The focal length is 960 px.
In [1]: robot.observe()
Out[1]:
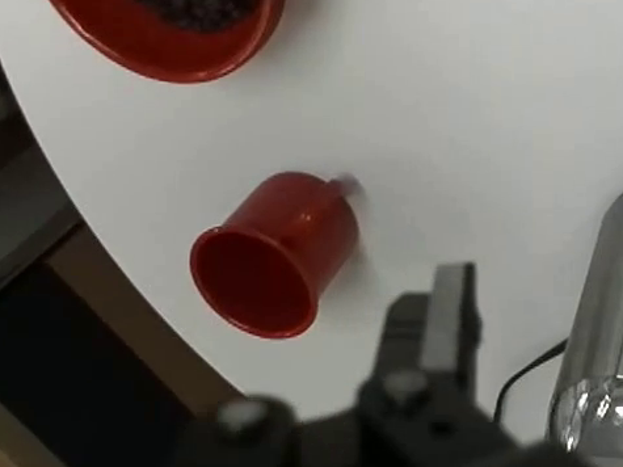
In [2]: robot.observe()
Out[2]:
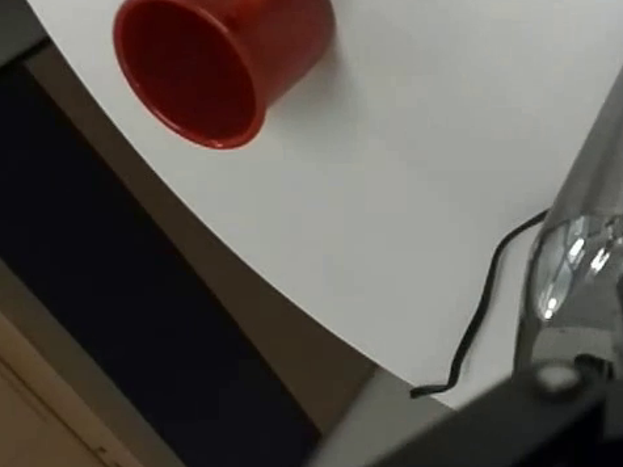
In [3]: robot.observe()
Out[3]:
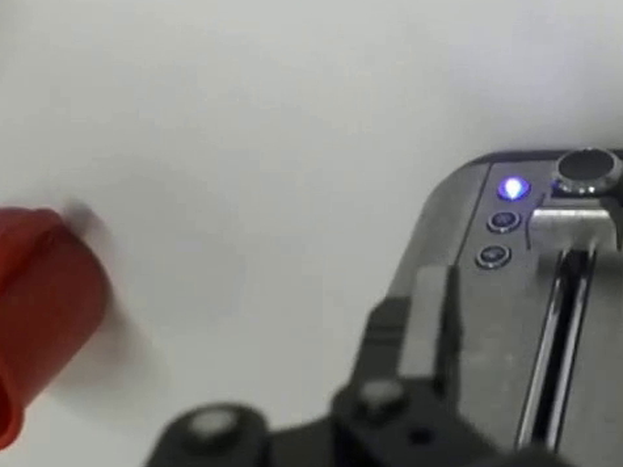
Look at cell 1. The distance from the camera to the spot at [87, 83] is 748 millimetres.
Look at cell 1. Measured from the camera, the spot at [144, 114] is 739 millimetres away.
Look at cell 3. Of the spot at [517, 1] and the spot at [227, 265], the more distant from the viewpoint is the spot at [227, 265].
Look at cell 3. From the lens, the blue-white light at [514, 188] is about 348 millimetres away.
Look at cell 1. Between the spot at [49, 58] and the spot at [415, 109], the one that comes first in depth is the spot at [415, 109].
